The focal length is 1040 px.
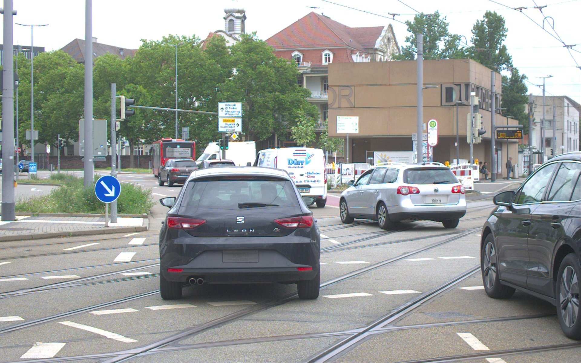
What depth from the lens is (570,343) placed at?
870 centimetres

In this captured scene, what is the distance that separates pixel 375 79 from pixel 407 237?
4599cm

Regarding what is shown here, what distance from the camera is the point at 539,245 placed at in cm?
1005

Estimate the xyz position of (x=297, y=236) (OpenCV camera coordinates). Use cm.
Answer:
(9, 58, 1030)

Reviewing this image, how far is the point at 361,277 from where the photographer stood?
1344cm

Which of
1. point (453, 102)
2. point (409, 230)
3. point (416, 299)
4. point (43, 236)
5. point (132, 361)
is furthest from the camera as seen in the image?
point (453, 102)

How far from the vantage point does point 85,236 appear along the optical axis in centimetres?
2034

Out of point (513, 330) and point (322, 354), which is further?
point (513, 330)

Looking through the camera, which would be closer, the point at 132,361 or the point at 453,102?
the point at 132,361

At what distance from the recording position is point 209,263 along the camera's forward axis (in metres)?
10.2

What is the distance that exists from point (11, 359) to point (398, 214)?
15.4m

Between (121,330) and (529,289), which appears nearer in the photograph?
(121,330)

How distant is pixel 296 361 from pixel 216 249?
2505 mm

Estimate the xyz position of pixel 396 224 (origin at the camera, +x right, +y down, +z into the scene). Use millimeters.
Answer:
(2374, 1010, 22716)

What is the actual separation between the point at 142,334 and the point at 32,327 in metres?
1.09

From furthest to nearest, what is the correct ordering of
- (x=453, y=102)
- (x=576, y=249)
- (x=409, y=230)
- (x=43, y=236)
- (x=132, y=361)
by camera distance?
(x=453, y=102)
(x=409, y=230)
(x=43, y=236)
(x=576, y=249)
(x=132, y=361)

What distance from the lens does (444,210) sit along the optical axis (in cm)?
2200

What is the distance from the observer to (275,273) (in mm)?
10191

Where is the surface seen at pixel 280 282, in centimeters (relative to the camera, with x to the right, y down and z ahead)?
(-8, 103, 1021)

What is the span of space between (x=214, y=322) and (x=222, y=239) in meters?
0.90

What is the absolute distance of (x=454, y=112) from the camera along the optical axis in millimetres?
63722

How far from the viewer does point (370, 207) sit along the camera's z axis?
24.4m

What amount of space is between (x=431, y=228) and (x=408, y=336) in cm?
1424
